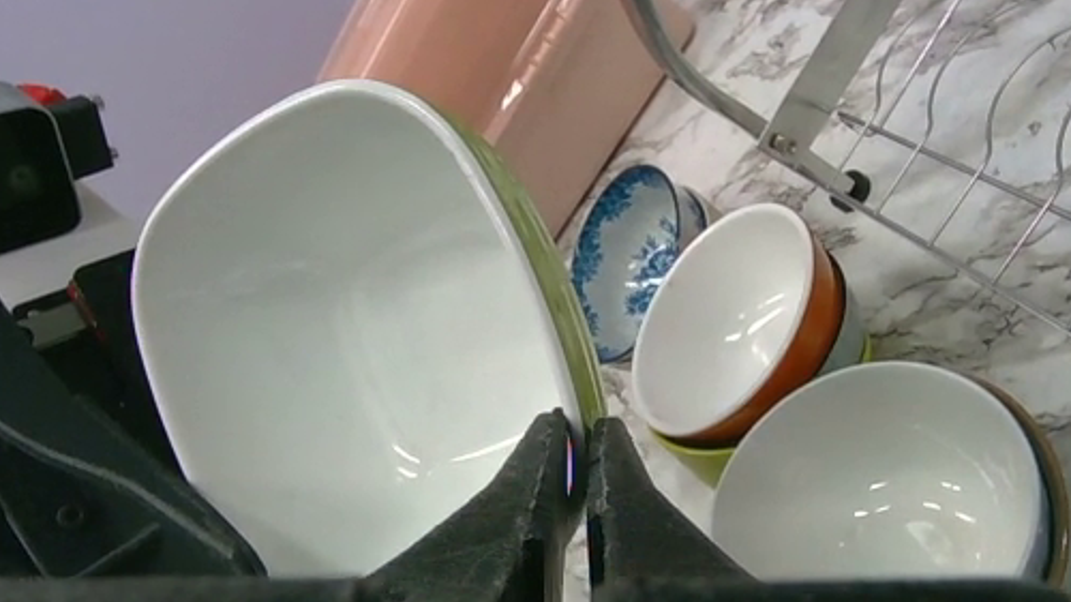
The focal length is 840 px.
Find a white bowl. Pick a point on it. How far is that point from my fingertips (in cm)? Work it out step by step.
Where the fingertips would meet: pixel (588, 435), depth ~ 14.9 cm
White bowl: pixel (887, 470), depth ~ 32.3 cm
Ahead = object depth - fingertip depth = 32.3 - 14.9 = 17.4 cm
Right of the fingertips ~ 10.9 cm
Down from the fingertips ~ 3.6 cm
Distance = sqrt(ahead**2 + right**2 + down**2) = sqrt(17.4**2 + 10.9**2 + 3.6**2) = 20.8 cm
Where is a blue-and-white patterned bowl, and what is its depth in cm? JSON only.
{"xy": [641, 223], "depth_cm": 53.3}
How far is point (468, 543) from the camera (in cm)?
8.9
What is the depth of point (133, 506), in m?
0.190
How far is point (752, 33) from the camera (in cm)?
61.8
